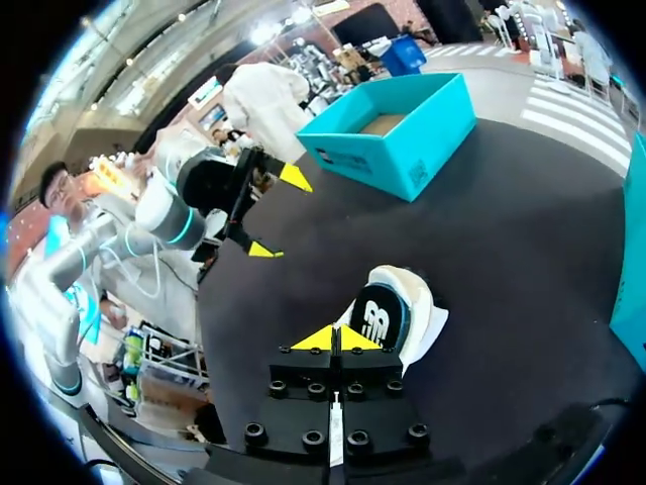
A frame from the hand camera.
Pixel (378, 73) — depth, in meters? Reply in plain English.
In camera coordinates, pixel (378, 73) has a depth of 3.723 m.
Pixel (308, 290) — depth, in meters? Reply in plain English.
In camera coordinates, pixel (308, 290) has a depth of 0.394 m.
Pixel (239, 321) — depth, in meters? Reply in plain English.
In camera coordinates, pixel (239, 321) has a depth of 0.460 m.
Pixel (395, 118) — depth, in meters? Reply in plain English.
In camera coordinates, pixel (395, 118) has a depth of 0.550 m.
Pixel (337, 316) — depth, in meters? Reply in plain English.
In camera coordinates, pixel (337, 316) has a depth of 0.329 m.
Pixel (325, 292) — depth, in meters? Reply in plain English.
In camera coordinates, pixel (325, 292) has a depth of 0.370 m.
